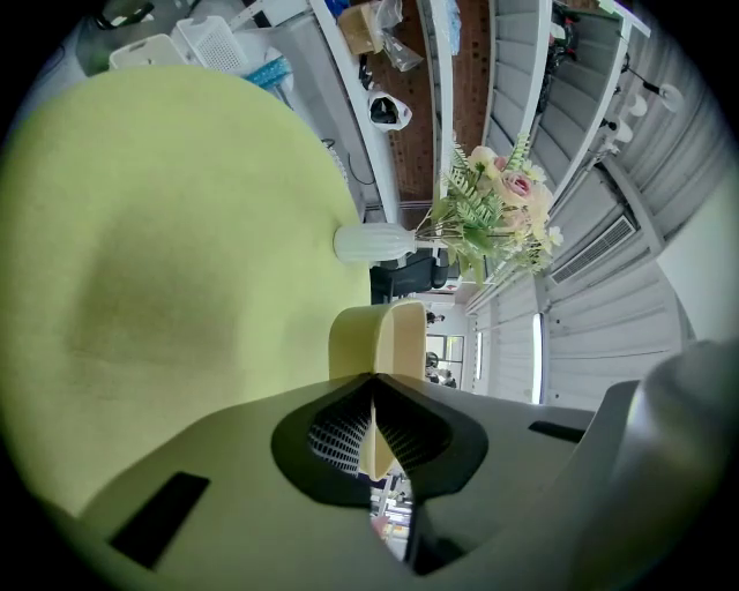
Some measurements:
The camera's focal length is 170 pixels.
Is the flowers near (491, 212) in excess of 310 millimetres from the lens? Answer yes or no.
no
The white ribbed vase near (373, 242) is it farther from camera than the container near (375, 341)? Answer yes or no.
yes
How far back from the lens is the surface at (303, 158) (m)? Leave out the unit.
0.190
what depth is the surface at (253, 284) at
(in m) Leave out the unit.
0.147
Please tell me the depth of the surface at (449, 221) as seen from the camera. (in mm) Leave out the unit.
217
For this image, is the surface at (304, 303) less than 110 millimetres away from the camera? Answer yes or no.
no
